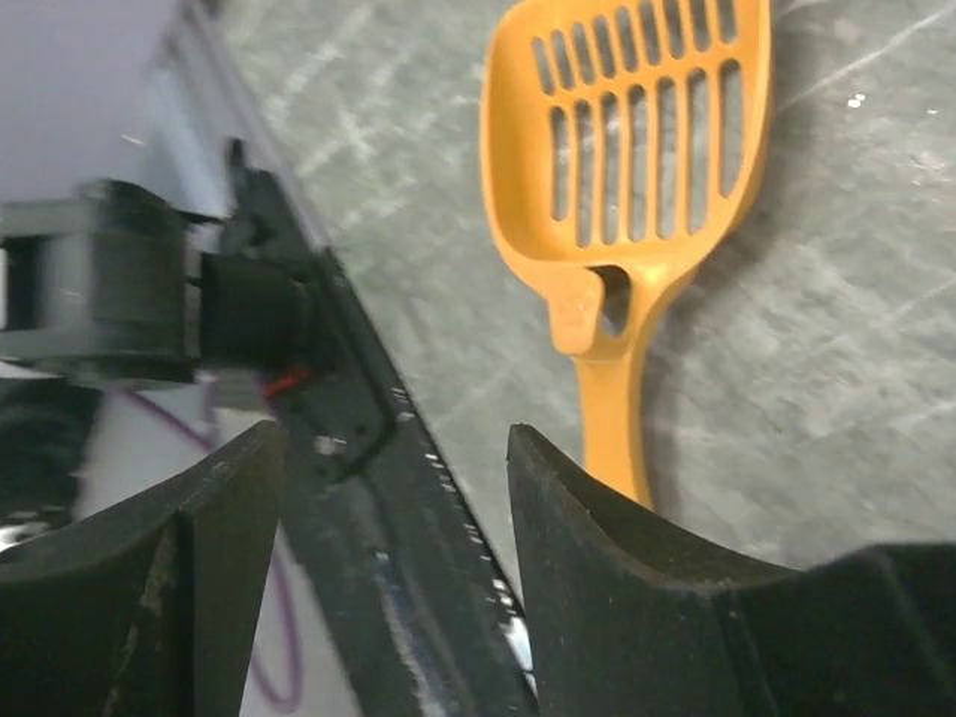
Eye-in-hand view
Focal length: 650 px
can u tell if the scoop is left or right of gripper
Right.
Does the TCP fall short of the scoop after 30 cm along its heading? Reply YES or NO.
NO
